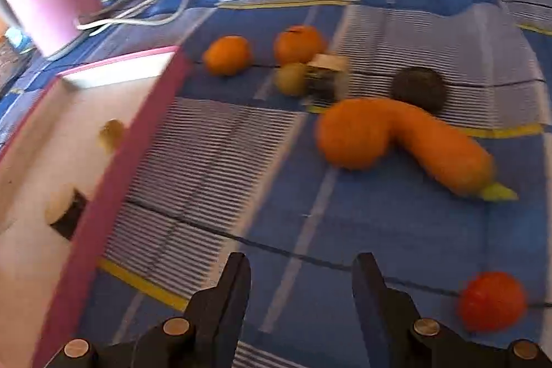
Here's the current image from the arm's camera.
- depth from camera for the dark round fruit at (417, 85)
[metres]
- Close to 0.21 metres.
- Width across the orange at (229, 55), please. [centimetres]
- I'd say 4 centimetres.
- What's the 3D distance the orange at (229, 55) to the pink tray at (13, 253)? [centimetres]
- Estimated: 26 centimetres.
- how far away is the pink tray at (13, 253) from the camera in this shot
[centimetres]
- About 21 centimetres from the camera.
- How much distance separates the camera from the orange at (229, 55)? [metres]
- 0.27 metres or so.
